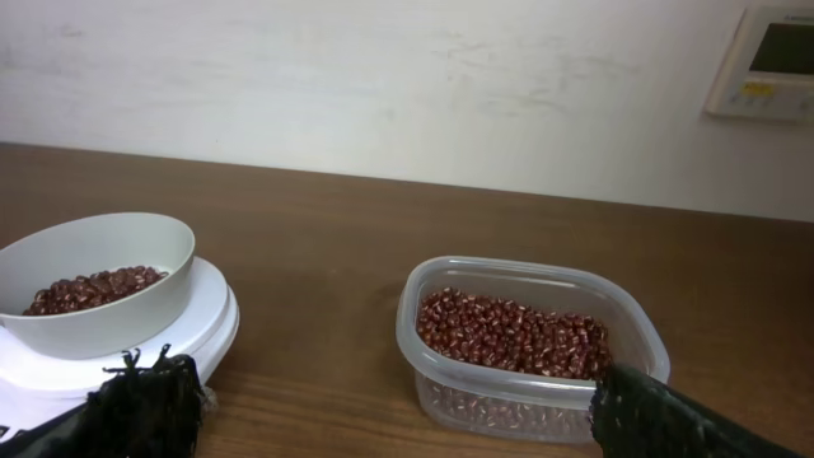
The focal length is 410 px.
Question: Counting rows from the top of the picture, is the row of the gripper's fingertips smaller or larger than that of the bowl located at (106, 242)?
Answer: larger

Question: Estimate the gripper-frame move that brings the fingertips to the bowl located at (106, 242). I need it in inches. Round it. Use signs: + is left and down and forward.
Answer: (+9, +3, +8)

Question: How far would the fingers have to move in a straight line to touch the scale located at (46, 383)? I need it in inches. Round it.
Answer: 10

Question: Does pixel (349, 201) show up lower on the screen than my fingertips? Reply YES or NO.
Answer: NO

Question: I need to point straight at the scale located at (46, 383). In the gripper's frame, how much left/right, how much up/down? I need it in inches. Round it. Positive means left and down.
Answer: (+8, +4)

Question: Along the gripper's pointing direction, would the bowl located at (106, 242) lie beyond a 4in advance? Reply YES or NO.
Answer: YES

